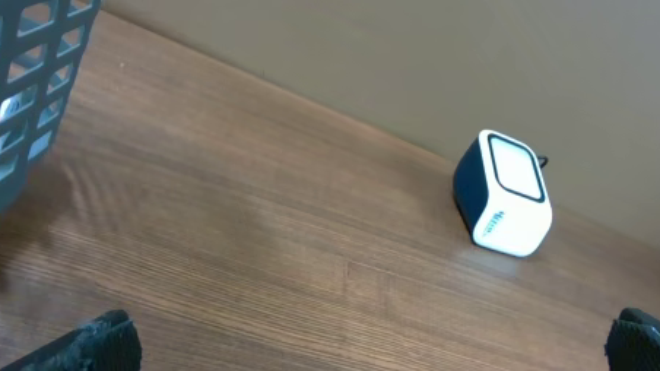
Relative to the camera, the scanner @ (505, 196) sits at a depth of 0.479 m.
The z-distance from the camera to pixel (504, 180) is 0.495 m.
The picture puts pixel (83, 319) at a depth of 0.268 m.
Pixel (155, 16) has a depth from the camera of 0.578 m.
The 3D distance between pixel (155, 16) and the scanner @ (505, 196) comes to 0.455 m.
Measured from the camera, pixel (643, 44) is 0.551 m away.
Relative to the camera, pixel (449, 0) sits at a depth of 0.541 m.
